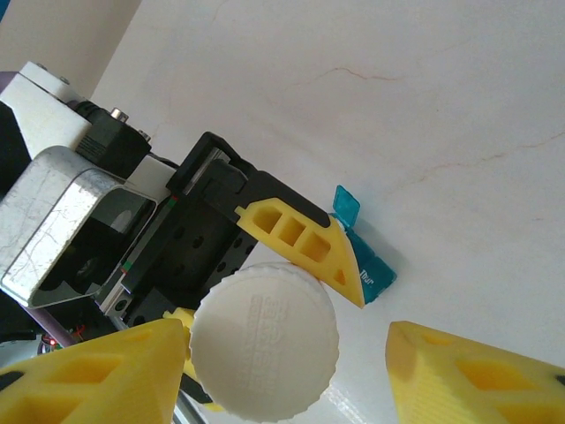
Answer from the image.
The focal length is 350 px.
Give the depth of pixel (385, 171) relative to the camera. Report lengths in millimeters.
~338 mm

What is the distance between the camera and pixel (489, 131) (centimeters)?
~30.1 cm

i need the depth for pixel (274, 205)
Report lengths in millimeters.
~147 mm

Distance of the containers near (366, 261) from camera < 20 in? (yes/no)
yes

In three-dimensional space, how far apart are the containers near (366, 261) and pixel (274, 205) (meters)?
~0.190 m

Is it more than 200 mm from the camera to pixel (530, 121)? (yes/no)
yes

